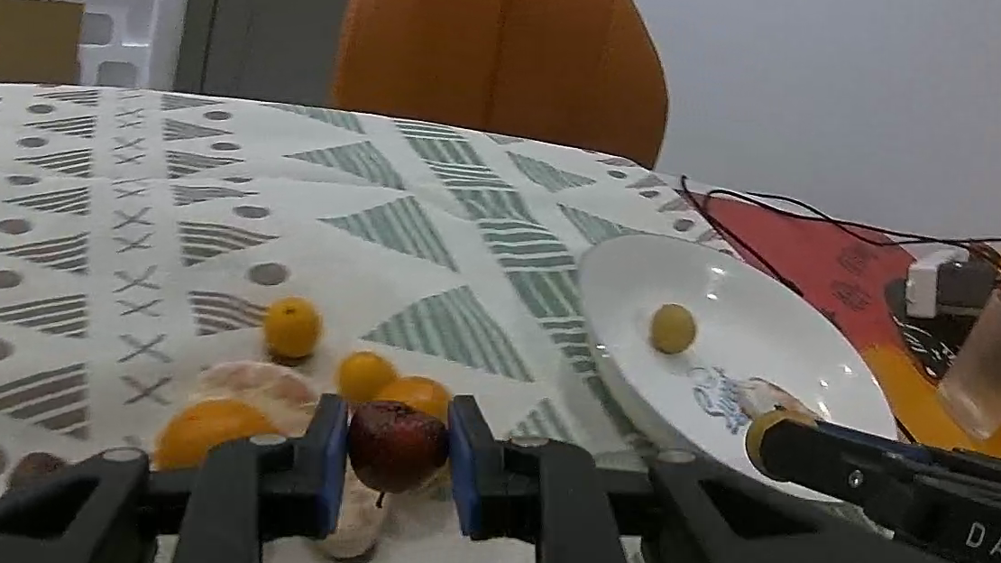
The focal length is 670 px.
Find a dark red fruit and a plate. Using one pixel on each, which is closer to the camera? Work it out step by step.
Dark red fruit: pixel (396, 446), depth ≈ 12.9 cm
Plate: pixel (757, 327), depth ≈ 37.5 cm
Depths: 12.9 < 37.5
Answer: dark red fruit
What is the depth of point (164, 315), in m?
0.272
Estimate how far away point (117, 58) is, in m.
1.509
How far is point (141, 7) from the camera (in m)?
1.475
